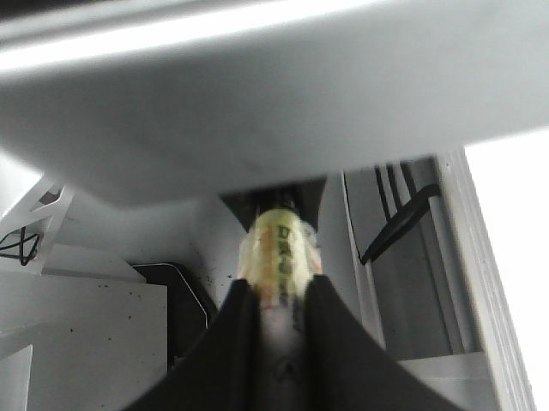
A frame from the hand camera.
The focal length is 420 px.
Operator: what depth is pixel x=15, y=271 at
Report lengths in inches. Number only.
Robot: 19.0
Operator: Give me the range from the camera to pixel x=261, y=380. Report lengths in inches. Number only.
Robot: 3.6
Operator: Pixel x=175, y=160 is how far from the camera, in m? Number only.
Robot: 0.060
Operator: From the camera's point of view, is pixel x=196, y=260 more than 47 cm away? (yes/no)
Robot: yes
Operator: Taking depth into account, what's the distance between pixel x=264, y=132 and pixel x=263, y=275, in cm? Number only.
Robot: 7.1
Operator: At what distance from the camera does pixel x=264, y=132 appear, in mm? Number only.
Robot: 53
